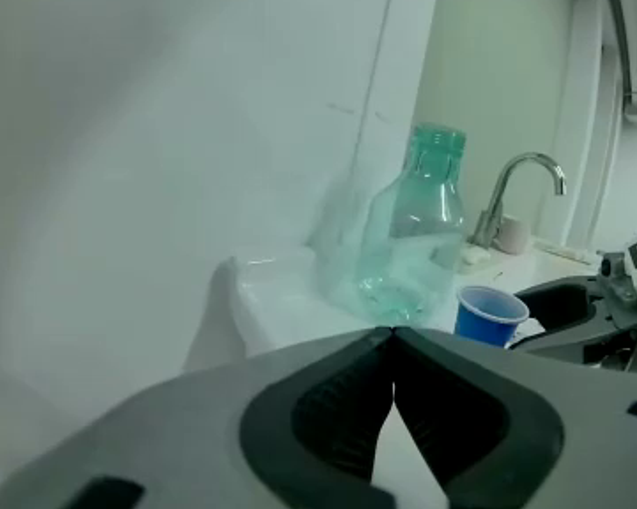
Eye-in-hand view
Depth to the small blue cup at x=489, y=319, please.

20.8cm

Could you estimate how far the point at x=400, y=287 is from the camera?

31.0cm

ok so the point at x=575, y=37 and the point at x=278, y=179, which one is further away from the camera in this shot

the point at x=575, y=37

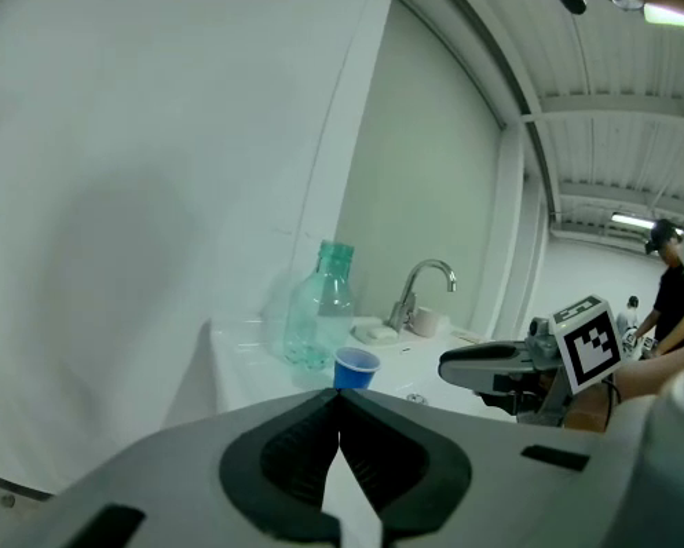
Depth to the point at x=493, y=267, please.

158.6cm

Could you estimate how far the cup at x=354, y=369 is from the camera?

26.9cm

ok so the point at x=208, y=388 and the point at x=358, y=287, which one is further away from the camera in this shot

the point at x=358, y=287

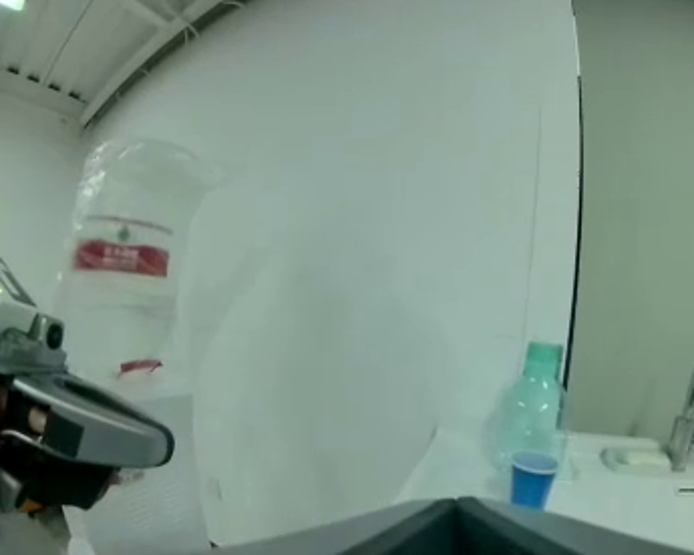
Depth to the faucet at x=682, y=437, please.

28.0cm

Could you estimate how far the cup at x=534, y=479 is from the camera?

28.2cm

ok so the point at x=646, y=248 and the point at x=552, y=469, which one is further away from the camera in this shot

the point at x=646, y=248

